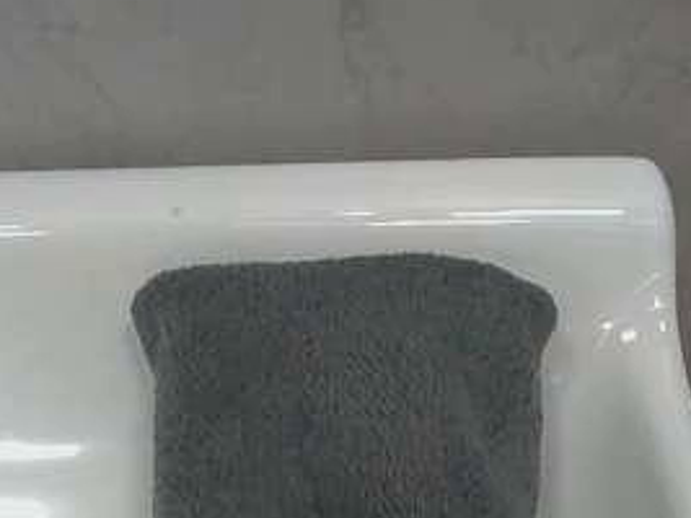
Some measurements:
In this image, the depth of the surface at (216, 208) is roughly 25.5 centimetres.
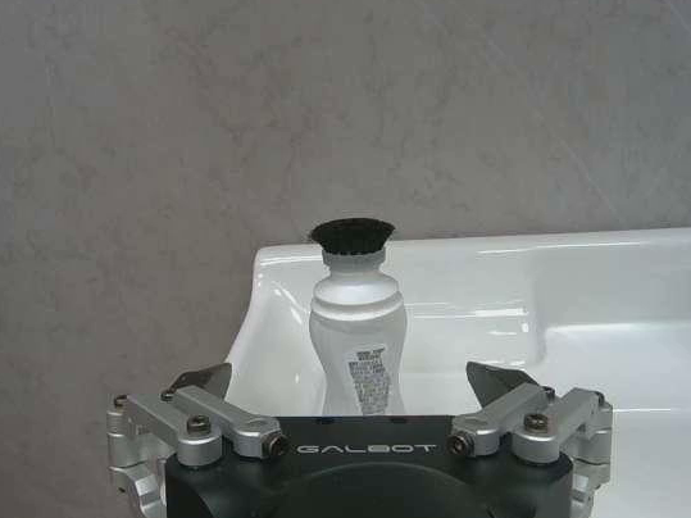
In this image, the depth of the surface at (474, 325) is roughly 36.6 centimetres.
